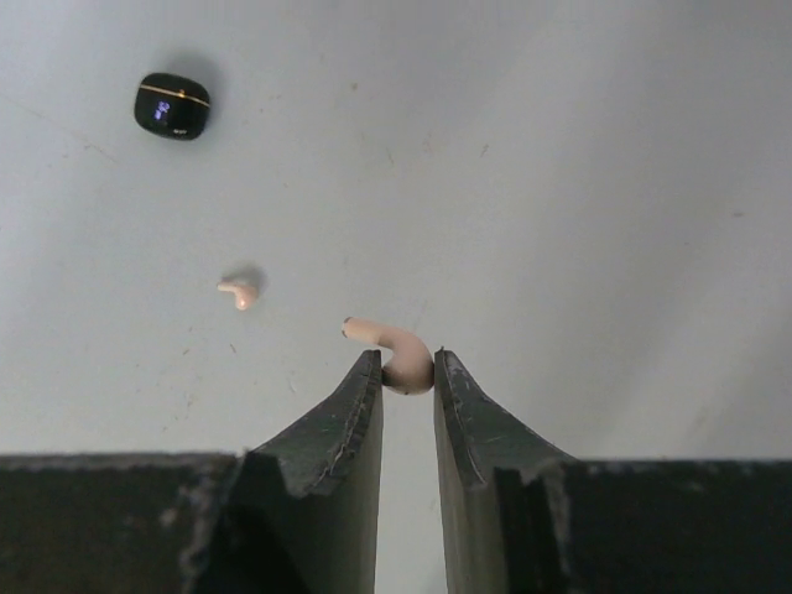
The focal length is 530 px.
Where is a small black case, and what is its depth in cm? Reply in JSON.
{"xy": [172, 108], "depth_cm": 37.8}
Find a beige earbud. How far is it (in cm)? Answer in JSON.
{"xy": [408, 368], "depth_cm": 14.3}
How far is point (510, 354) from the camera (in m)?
0.380
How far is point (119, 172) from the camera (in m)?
0.406
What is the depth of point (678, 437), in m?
0.369
